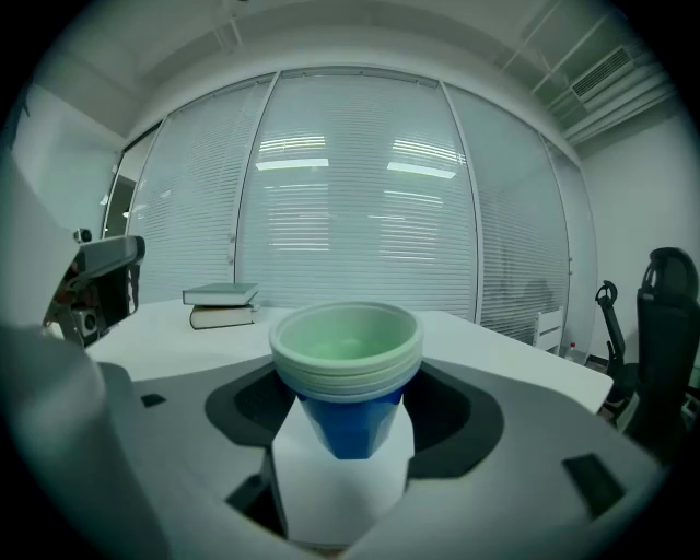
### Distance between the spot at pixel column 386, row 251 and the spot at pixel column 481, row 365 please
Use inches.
Around 19.9 inches.

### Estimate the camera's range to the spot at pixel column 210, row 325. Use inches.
Around 12.4 inches.

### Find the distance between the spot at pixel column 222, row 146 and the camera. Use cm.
Around 60.8 centimeters.

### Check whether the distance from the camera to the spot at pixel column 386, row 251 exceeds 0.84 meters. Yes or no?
No.

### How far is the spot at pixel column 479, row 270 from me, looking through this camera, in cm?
Around 62.8 centimeters.

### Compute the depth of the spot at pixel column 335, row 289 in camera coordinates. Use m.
Around 0.636 meters.

